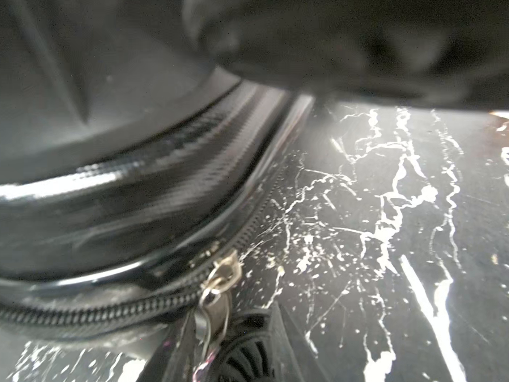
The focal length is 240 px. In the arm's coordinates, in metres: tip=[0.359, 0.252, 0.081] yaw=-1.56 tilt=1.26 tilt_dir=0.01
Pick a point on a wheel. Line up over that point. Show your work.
Wheel: pixel (246, 364)
Where the gripper would land: (235, 358)
Error right in the picture ≈ 0.003 m
Error up in the picture ≈ -0.019 m
Picture right, in the arm's axes = (cos(yaw), sin(yaw)) = (cos(-1.56), sin(-1.56)) = (0.011, -1.000)
Picture up, in the arm's axes = (-sin(yaw), cos(yaw)) = (1.000, 0.011)
Move = error right × picture right + error up × picture up = 0.003 × (0.011, -1.000) + (-0.019) × (1.000, 0.011) = (-0.019, -0.003) m
New position = tip + move = (0.359, 0.252) + (-0.019, -0.003) = (0.340, 0.249) m
Distance to move = √((-0.019)² + (-0.003)²) = 0.019 m
Already lined up (within 0.02 m)? 0.019 < 0.02, so yes
